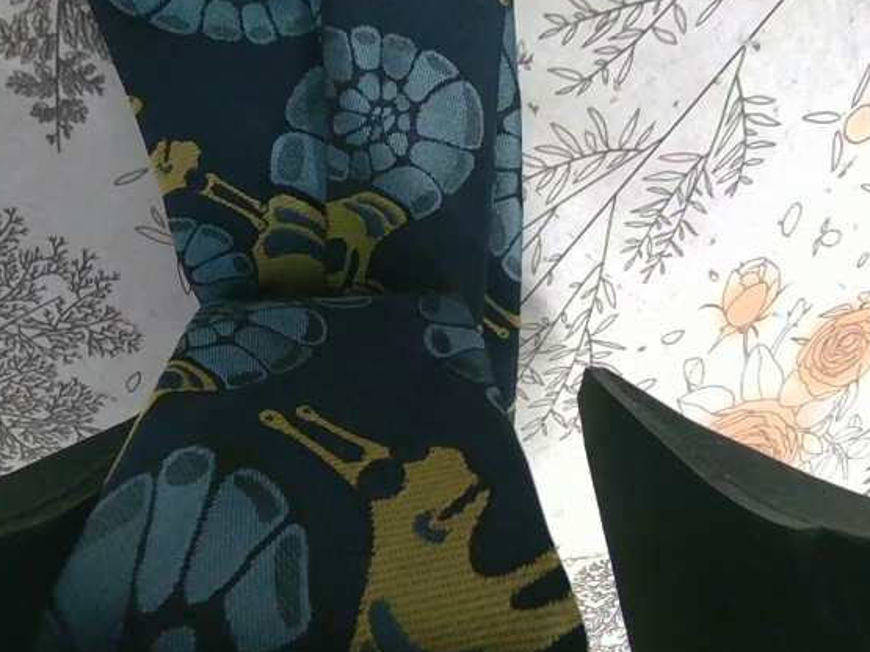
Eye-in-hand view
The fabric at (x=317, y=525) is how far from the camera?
7.4 centimetres, roughly.
